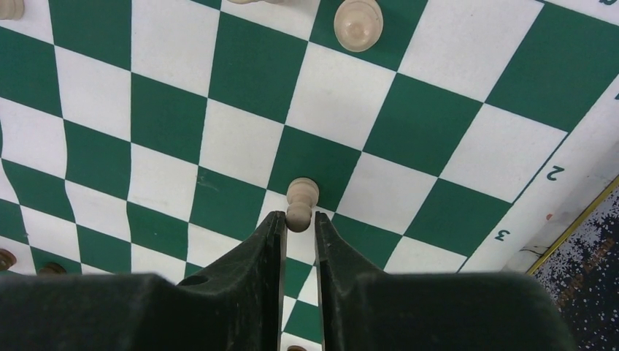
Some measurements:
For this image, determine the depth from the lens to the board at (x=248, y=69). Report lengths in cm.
13
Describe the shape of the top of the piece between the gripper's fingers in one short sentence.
Its top is rounded.
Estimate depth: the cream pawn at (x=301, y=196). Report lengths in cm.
15
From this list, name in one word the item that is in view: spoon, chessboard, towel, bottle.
Chessboard
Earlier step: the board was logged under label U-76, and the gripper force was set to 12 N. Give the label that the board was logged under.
Label U-76
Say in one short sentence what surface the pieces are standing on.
They are standing on a green and white checkered board.
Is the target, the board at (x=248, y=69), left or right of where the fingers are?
left
